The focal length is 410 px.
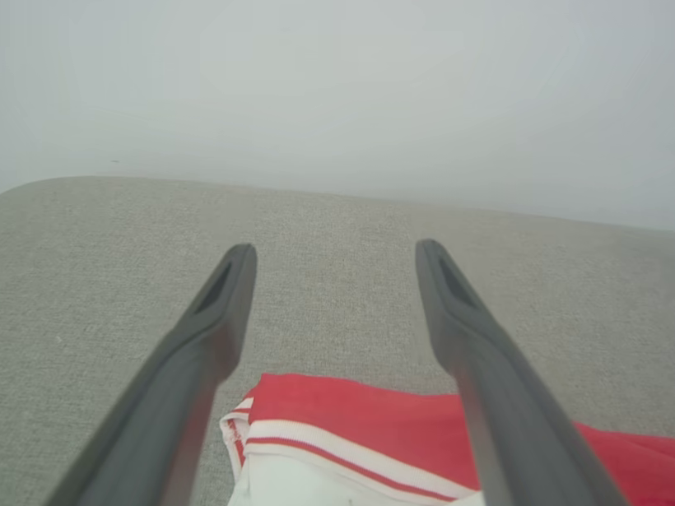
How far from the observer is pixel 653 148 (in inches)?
24.52

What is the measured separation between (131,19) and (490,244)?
56.1 cm

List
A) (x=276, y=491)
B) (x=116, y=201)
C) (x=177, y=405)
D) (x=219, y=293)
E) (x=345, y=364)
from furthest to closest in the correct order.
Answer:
(x=116, y=201) > (x=345, y=364) > (x=276, y=491) > (x=219, y=293) > (x=177, y=405)

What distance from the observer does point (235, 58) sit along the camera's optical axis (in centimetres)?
56.6

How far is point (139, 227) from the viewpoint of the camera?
0.389 metres

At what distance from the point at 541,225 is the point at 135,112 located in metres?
0.607

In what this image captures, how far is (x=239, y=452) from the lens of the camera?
9.04 inches

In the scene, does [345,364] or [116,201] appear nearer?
[345,364]

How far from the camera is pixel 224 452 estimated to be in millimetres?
233

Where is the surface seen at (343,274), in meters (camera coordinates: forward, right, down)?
(0.350, 0.005, 0.018)

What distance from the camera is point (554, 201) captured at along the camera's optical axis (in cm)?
68.4

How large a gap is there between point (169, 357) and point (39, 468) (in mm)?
208

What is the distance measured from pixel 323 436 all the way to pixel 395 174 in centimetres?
49.8

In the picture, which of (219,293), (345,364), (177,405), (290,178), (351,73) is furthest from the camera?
(290,178)

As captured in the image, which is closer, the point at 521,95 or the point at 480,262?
the point at 480,262

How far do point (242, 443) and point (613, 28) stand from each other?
68.0cm

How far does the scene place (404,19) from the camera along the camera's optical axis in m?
0.526

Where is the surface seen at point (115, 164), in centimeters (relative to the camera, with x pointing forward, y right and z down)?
(67.6, -37.1, -15.0)

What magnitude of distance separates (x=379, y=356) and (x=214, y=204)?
262 mm

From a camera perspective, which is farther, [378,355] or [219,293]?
[378,355]

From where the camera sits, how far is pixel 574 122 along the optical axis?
0.602 meters

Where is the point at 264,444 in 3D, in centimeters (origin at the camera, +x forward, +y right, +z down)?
(22.8, -4.0, 10.4)

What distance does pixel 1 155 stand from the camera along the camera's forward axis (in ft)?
2.220
